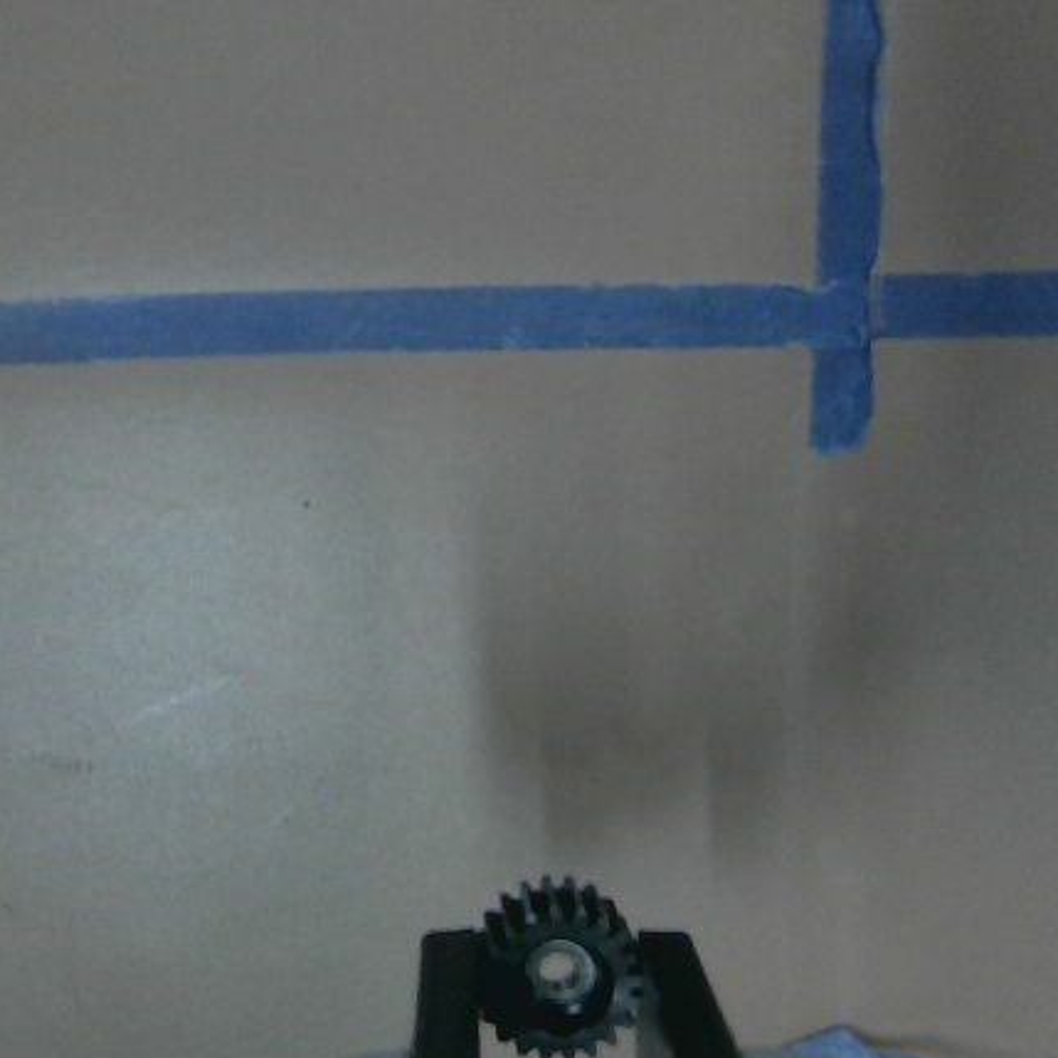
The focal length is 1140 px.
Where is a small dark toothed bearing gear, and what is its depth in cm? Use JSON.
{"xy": [561, 980], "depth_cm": 14.7}
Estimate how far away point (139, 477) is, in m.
0.19
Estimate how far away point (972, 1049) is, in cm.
20.0
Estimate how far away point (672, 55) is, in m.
0.17
